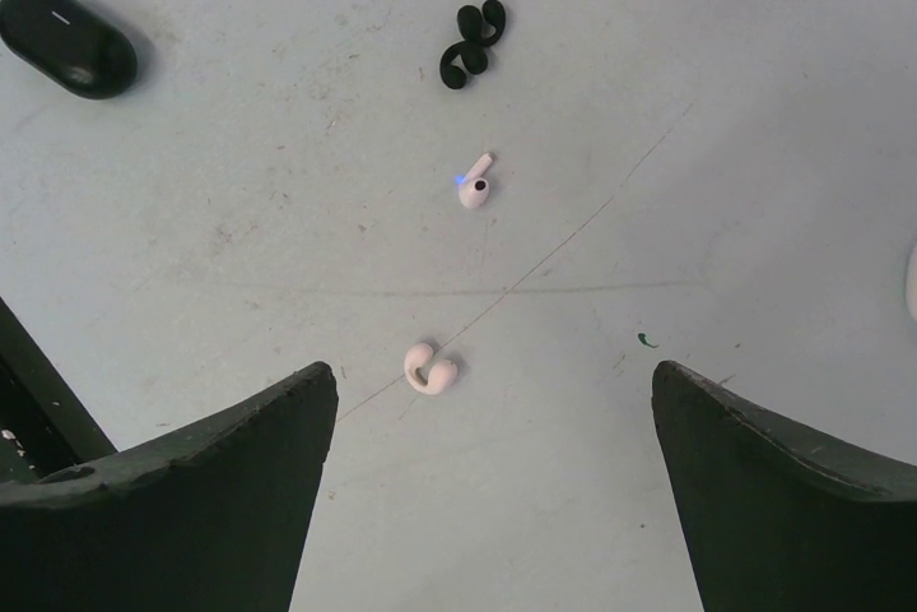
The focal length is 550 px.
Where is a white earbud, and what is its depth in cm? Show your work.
Pixel: (428, 367)
Edges: (406, 356), (449, 386)
Size in pixels = sqrt((449 - 406)^2 + (386 - 356)^2) = 52 px
True size: about 2.7 cm
Depth = focal length * true size / size in pixels = 550 * 2.7 / 52 = 28.6 cm
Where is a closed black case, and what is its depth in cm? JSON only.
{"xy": [68, 43], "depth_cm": 26.2}
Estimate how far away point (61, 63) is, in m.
0.263
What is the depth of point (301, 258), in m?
0.286
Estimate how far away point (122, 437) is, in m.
0.276
